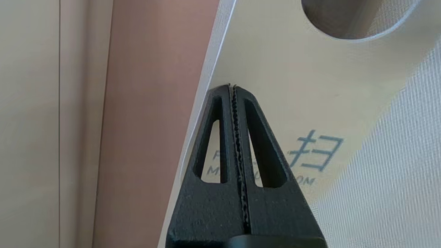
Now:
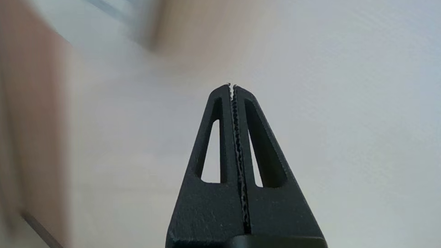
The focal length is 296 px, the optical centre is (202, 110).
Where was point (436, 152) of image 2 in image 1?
out of view
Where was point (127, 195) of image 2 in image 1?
out of view
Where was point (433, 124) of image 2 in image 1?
out of view
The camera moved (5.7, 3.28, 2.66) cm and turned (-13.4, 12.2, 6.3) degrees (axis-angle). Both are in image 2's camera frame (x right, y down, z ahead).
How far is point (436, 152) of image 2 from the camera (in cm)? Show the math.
Same point in image 1: out of view, so can't triangulate
Depth: about 12.8 cm
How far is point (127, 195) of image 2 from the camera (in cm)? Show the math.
Same point in image 1: out of view, so can't triangulate
Depth: about 29.0 cm
